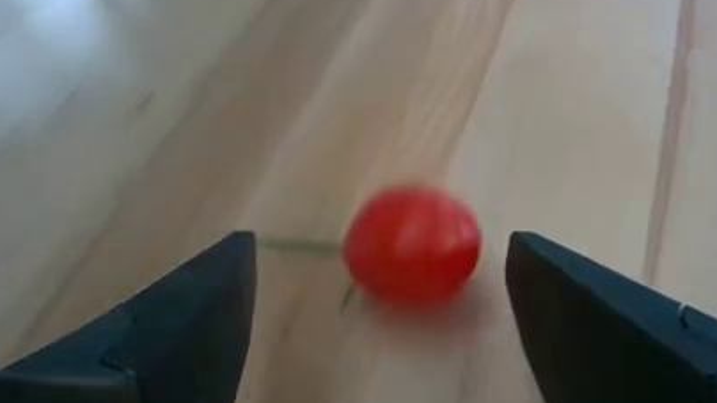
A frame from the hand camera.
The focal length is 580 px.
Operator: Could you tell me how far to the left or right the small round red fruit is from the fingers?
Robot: 0.4 cm right
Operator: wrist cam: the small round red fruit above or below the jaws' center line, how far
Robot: 0.4 cm up
